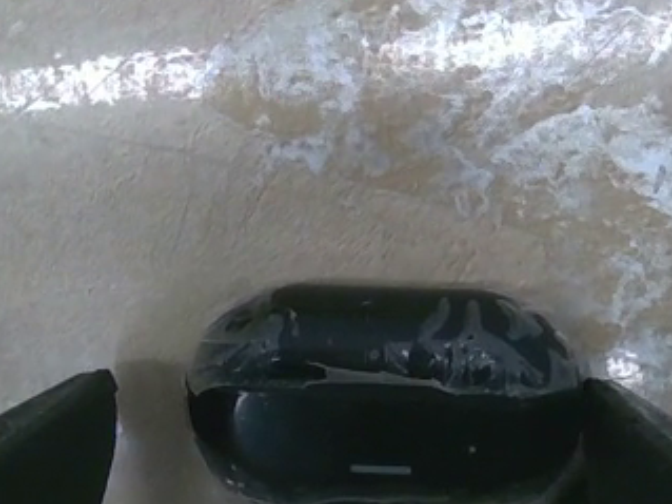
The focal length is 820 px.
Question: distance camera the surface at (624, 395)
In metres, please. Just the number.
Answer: 0.129

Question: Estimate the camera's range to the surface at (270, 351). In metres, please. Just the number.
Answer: 0.128

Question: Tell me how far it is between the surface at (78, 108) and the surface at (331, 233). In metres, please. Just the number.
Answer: 0.051

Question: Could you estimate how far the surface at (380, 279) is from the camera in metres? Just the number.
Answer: 0.152

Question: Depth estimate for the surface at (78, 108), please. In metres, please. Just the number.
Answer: 0.152

